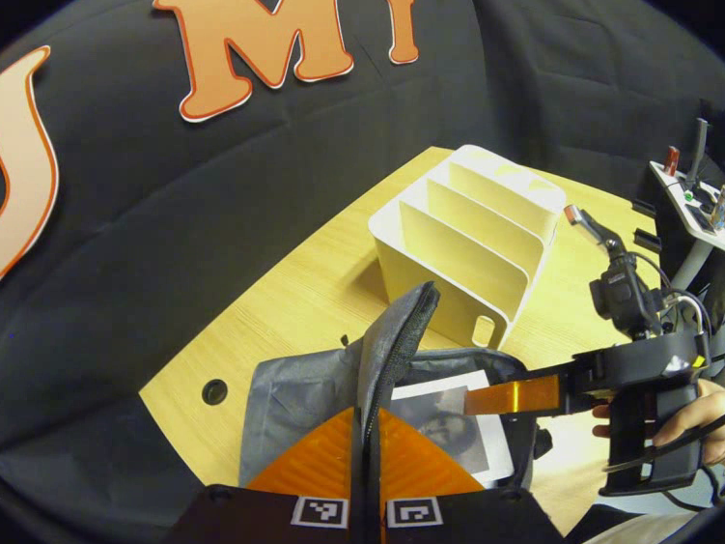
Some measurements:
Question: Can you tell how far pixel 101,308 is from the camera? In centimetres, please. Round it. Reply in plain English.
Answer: 35 cm from the camera.

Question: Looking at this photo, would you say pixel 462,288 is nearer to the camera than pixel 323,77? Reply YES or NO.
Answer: YES.

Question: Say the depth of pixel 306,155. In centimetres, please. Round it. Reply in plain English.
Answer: Looks like 56 cm.

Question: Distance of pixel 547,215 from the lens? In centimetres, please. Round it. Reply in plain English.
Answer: That's 47 cm.

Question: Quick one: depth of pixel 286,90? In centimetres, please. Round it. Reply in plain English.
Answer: The camera is 43 cm from pixel 286,90.

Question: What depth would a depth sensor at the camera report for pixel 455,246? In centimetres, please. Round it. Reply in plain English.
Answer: Its depth is about 48 cm.

